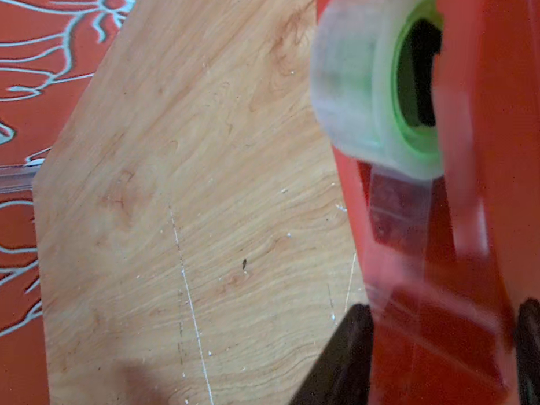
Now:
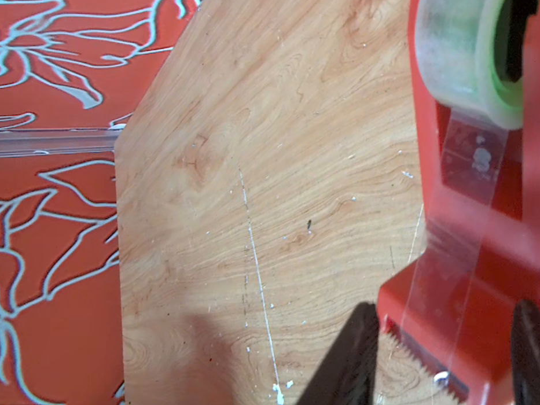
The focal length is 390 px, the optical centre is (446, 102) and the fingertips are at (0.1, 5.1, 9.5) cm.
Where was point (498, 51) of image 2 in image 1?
[403, 97]
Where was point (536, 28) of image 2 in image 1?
[442, 68]
